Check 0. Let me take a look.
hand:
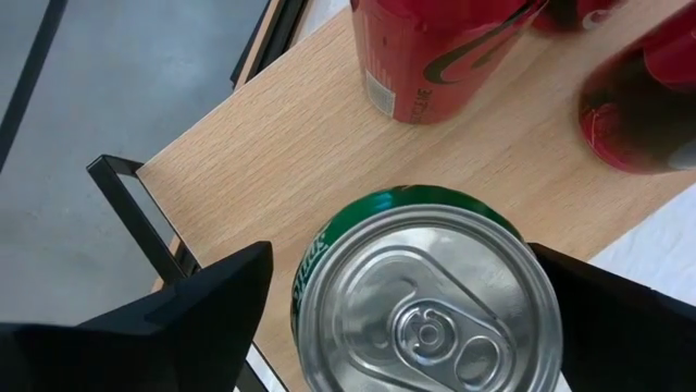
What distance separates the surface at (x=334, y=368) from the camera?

Approximately 7.9 centimetres.

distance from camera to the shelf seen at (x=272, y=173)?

Estimated at 20.2 centimetres.

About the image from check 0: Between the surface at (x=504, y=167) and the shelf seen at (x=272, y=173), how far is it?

12.9 centimetres

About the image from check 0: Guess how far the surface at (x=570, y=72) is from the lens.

I'd say 19.0 centimetres.

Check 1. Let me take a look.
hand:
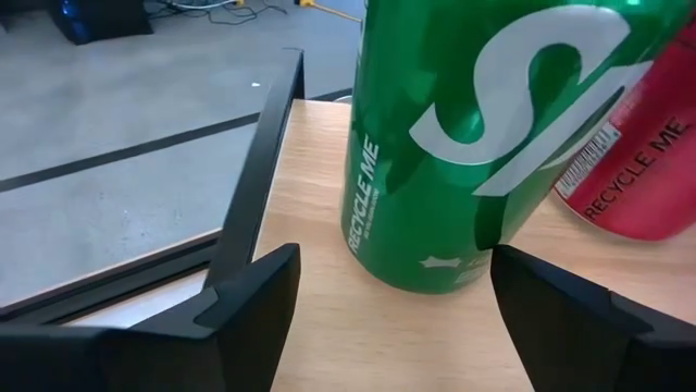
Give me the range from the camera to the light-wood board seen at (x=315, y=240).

About 14.9 centimetres.

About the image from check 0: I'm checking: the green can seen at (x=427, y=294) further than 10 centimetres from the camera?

no

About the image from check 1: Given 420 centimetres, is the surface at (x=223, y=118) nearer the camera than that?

yes

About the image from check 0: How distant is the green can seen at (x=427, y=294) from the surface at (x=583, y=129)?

About 16.0 centimetres, straight-line.

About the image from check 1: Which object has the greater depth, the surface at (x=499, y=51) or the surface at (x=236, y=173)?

The surface at (x=236, y=173) lies farther out.

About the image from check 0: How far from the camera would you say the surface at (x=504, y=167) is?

19.2 centimetres from the camera.

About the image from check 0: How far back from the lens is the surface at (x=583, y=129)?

Somewhere near 18.4 centimetres.

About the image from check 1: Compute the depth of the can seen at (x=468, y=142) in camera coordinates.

Close to 7.4 centimetres.

